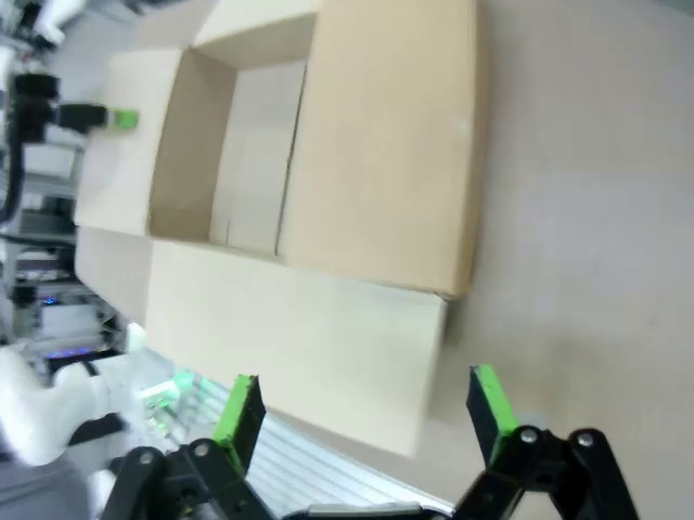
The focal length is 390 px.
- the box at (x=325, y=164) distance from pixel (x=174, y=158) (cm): 26.1
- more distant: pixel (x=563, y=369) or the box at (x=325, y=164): pixel (x=563, y=369)
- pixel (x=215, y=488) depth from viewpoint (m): 0.080
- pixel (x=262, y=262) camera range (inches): 13.6
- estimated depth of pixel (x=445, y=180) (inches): 10.2
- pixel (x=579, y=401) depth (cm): 31.5
